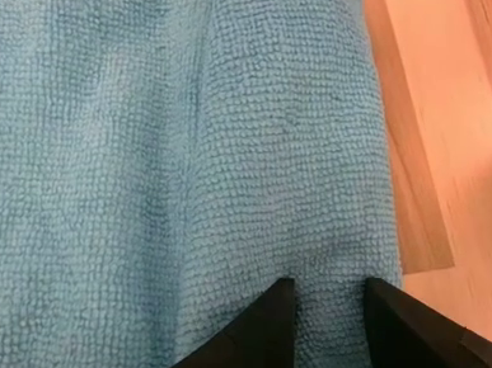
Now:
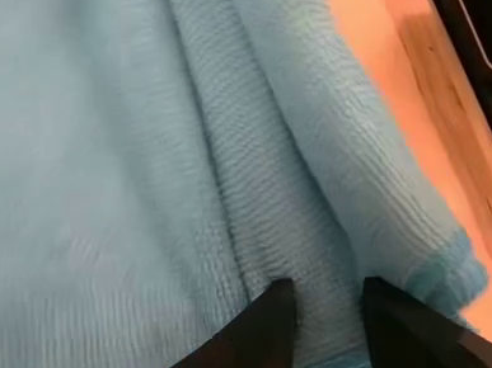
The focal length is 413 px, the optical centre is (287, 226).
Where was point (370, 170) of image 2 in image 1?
hidden
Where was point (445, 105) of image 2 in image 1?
out of view
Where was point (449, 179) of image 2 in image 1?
out of view
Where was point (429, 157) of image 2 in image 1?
out of view
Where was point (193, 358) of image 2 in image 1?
on the gripper
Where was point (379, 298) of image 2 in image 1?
on the gripper
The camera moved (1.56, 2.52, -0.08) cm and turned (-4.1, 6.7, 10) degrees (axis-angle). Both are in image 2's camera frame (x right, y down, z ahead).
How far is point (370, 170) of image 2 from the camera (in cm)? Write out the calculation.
Match in image 1: hidden, so can't triangulate
Depth by eye ≈ 9.6 cm
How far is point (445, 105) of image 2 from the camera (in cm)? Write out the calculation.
Match in image 1: out of view, so can't triangulate
Depth by eye ≈ 13.9 cm
